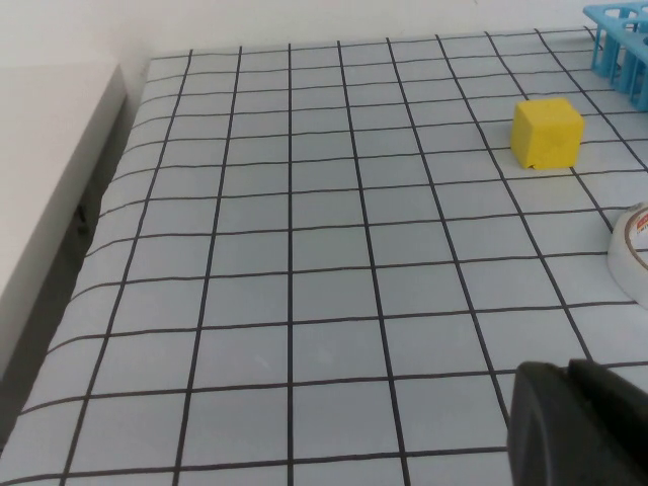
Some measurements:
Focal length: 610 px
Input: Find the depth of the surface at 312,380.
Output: Somewhere near 31.5 cm.
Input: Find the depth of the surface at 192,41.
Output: Somewhere near 67.4 cm.
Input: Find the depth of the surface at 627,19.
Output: Somewhere near 53.2 cm.
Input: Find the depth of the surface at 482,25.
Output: Somewhere near 67.2 cm.
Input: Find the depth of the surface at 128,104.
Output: Somewhere near 71.3 cm.
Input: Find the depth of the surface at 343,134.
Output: Somewhere near 51.4 cm.
